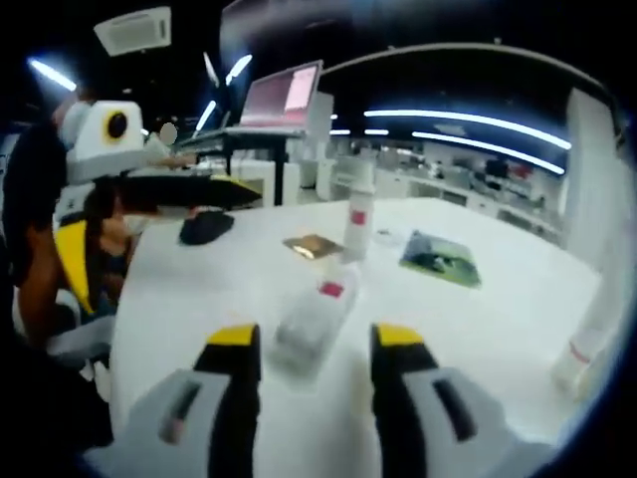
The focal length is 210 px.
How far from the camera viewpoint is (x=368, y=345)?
131 mm

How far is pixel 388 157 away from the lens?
4638mm

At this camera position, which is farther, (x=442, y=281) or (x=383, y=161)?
(x=383, y=161)

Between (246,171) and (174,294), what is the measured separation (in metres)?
1.677

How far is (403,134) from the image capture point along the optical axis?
4.416 meters

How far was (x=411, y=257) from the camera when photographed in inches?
10.53

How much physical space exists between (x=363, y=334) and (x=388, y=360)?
0.073 m

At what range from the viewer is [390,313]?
0.164 metres

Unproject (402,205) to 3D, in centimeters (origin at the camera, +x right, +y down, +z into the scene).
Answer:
(27.1, -9.3, 61.1)

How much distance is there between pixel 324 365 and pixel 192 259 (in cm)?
19.2

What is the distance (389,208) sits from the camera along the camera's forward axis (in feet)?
1.800

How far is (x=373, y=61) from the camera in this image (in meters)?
2.605

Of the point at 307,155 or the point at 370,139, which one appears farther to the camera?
the point at 370,139

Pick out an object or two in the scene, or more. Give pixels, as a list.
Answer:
- clear bottle (318, 321)
- white table (498, 328)

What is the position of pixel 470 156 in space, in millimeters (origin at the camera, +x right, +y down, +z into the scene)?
(3734, -1899, 3767)

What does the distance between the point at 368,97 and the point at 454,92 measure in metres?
2.158

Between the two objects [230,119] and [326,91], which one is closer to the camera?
[230,119]

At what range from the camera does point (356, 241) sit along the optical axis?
0.247 meters
